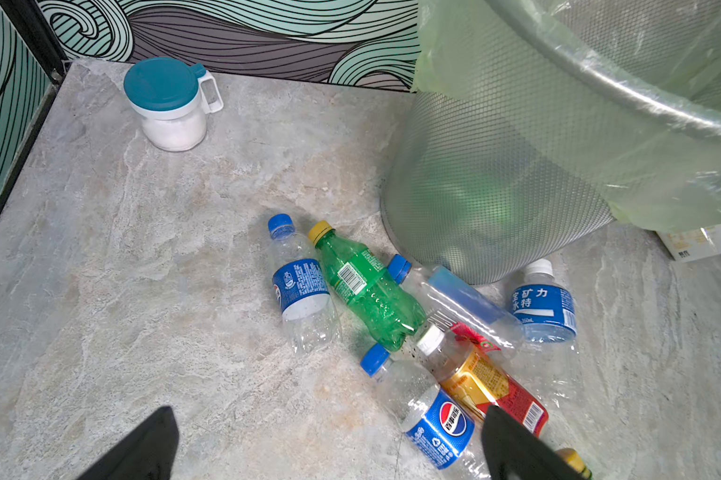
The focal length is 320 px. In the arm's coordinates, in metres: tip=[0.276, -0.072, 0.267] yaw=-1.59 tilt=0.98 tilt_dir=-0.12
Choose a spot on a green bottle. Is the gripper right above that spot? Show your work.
Green bottle: pixel (391, 312)
Spot straight below the gripper: (290, 426)
Error right in the picture ≈ 0.099 m
Error up in the picture ≈ 0.097 m
Picture right, in the arm's axes = (cos(yaw), sin(yaw)) = (cos(-1.59), sin(-1.59)) = (-0.019, -1.000)
Picture up, in the arm's axes = (-sin(yaw), cos(yaw)) = (1.000, -0.019)
Move = error right · picture right + error up · picture up = 0.099 · (-0.019, -1.000) + 0.097 · (1.000, -0.019) = (0.095, -0.101) m
Goal = tip + move = (0.276, -0.072) + (0.095, -0.101) = (0.371, -0.173) m
Length of the move = √(0.095² + (-0.101)²) = 0.139 m
Lined up (within 0.02 m)? 0.139 ≥ 0.02, so no
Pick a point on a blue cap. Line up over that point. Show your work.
Blue cap: pixel (375, 357)
Spot straight below the gripper: (290, 426)
Error right in the picture ≈ 0.082 m
Error up in the picture ≈ 0.057 m
Picture right, in the arm's axes = (cos(yaw), sin(yaw)) = (cos(-1.59), sin(-1.59)) = (-0.019, -1.000)
Picture up, in the arm's axes = (-sin(yaw), cos(yaw)) = (1.000, -0.019)
Move = error right · picture right + error up · picture up = 0.082 · (-0.019, -1.000) + 0.057 · (1.000, -0.019) = (0.055, -0.083) m
Goal = tip + move = (0.276, -0.072) + (0.055, -0.083) = (0.331, -0.155) m
Length of the move = √(0.055² + (-0.083)²) = 0.100 m
Lined up already (within 0.02 m)? 0.100 ≥ 0.02, so no
